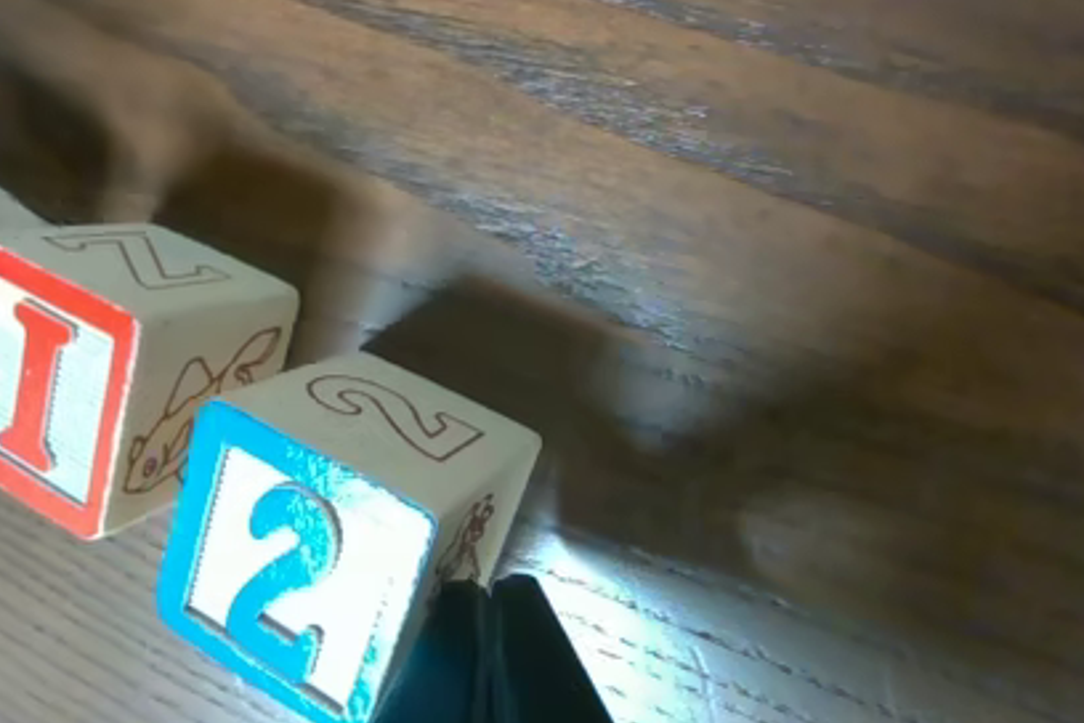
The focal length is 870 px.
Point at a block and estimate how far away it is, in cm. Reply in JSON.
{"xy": [360, 474], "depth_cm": 8.4}
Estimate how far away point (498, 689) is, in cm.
7.1
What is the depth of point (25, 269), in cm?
9.9
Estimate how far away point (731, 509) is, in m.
0.10
